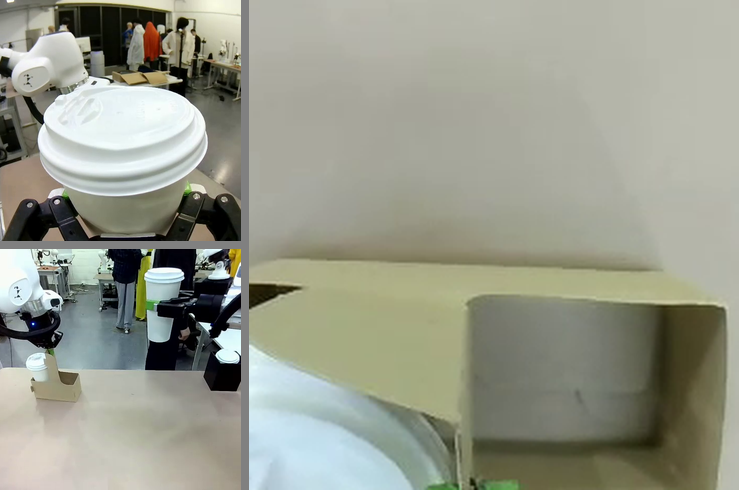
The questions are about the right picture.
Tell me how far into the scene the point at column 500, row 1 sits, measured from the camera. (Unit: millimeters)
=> It's 337 mm away.
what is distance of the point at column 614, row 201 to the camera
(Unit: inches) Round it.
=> Roughly 14 in from the viewpoint.
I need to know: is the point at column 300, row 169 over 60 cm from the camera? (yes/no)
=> no
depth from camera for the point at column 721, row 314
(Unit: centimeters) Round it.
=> The point at column 721, row 314 sits about 30 cm away.
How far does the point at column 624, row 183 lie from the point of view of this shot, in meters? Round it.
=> Around 0.34 m.
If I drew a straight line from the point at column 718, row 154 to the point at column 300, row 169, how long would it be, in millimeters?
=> 192 mm
